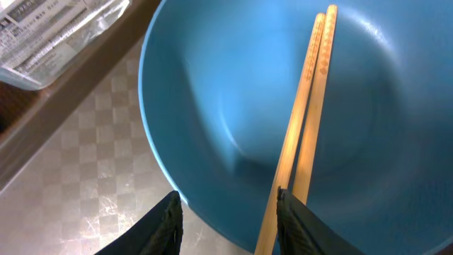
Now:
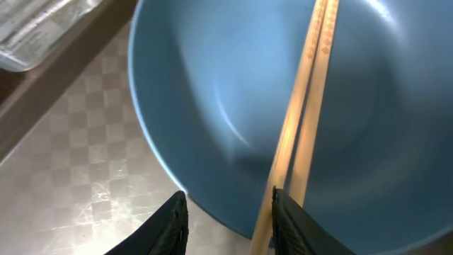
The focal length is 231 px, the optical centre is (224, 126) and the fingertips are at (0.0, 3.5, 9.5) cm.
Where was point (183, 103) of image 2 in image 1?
[188, 119]
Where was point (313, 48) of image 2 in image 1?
[311, 70]
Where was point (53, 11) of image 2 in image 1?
[67, 35]
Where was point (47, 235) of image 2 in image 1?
[56, 248]
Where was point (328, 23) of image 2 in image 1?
[325, 44]
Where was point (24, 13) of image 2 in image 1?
[41, 38]
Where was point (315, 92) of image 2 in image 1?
[314, 110]
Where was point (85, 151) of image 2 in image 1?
[94, 166]
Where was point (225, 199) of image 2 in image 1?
[227, 213]
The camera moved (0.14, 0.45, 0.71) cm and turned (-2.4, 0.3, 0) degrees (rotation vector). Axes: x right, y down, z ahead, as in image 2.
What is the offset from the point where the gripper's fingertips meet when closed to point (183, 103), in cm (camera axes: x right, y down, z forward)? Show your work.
In image 1: (188, 119)
Lens distortion: small
Without the rotation = (188, 119) rotated by (2.4, -0.3, 0) degrees = (187, 109)
Shift in y = 109 − 103 = 6 px, too small to triangulate
Depth ≈ 14.6 cm
Right of the camera = (x − centre x) × depth / focal length = (183 − 224) × 14.6 / 231 = -2.6 cm
Down from the camera = (y − centre y) × depth / focal length = (103 − 126) × 14.6 / 231 = -1.5 cm
Offset = (right, down, depth) − fingertips = (-2.6, -1.5, 14.6) − (0.0, 3.5, 9.5) = (-2.6, -5.0, 5.1) cm
Between the fingers? no
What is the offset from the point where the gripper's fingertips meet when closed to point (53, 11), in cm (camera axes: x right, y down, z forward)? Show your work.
In image 1: (67, 35)
Lens distortion: small
Without the rotation = (67, 35) rotated by (2.4, -0.3, 0) degrees = (62, 23)
Shift in y = 23 − 11 = 12 px
Pixels from centre = 23 − 126 = -103 px
Depth = (focal length × move down − pixels from centre × move ahead) / shift = (231 × 0.45 − (-103) × 0.71) / 12 = (103.95 − (-73.13)) / 12 = 177.08 / 12 = 14.8 cm
Right of the camera ≈ -11.1 cm
Down from the camera ≈ -7.5 cm
Offset = (right, down, depth) − fingertips = (-11.1, -7.5, 14.8) − (0.0, 3.5, 9.5) = (-11.1, -11.0, 5.3) cm
Between the fingers? no
